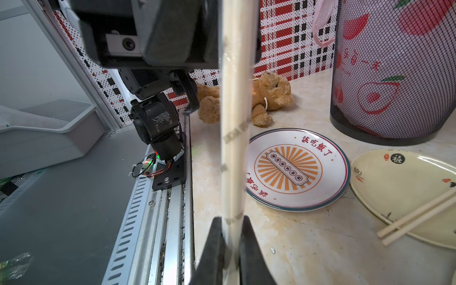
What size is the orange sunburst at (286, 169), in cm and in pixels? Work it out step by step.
Physical span: about 12.3 cm
Edges: (254, 169), (321, 169)
Span in the image = 321 - 254 = 67 px
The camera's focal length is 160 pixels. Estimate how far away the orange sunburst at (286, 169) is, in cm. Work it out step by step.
Distance from the camera = focal length * physical span / span in the image = 160 * 12.3 / 67 = 29.4 cm
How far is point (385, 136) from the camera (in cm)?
31.0
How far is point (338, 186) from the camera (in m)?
0.250
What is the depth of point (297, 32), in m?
0.648
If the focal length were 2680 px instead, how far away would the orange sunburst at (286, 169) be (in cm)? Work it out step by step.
Distance from the camera = focal length * physical span / span in the image = 2680 * 12.3 / 67 = 492.0 cm
